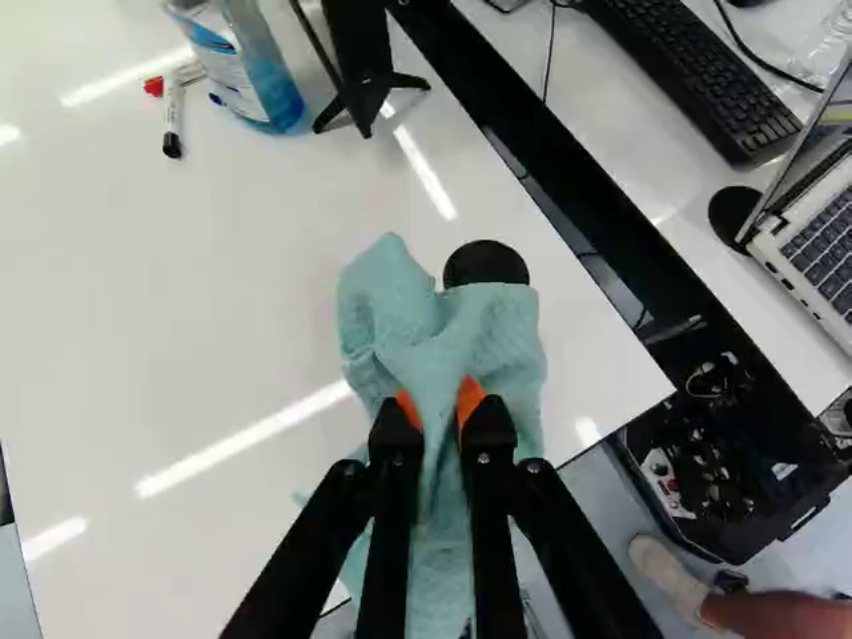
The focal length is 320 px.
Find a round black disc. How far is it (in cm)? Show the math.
Position in the image: (485, 265)
Endpoints: (446, 264), (523, 262)
Size in the image = √((523 − 446)² + (264 − 262)²) = 77 px
Physical size ≈ 8.1 cm
Distance = focal length × physical size / size in the image = 320 × 8.1 / 77 = 33.7 cm
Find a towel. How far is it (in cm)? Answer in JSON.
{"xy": [398, 328], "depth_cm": 15.2}
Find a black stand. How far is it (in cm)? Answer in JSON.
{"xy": [362, 67], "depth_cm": 28.4}
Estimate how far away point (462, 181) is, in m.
0.364
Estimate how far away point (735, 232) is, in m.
0.337
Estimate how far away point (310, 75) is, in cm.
40.8
